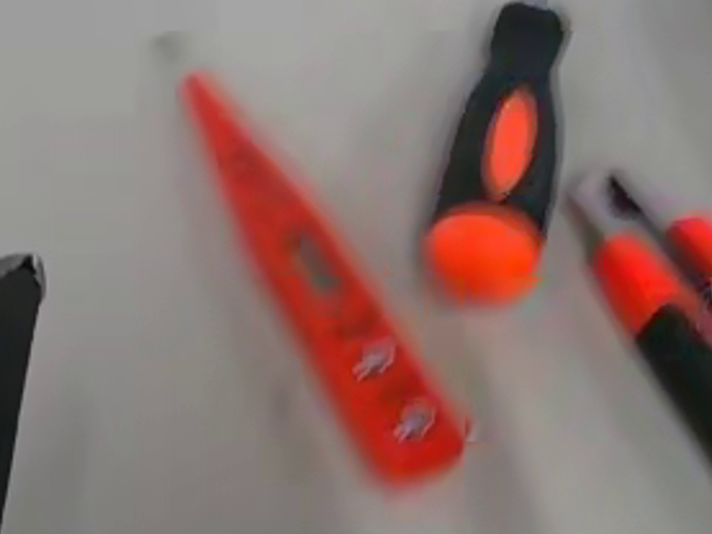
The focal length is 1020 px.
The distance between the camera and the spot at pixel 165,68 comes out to 22.9 cm.
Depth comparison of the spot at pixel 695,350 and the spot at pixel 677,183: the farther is the spot at pixel 677,183.
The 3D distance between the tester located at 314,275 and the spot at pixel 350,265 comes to 0.7 cm.
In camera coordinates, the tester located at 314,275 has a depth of 19.4 cm.
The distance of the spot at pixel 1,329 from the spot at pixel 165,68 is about 14.6 cm.
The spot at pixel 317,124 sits 22.5 cm from the camera.
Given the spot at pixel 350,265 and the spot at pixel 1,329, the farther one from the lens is the spot at pixel 350,265.
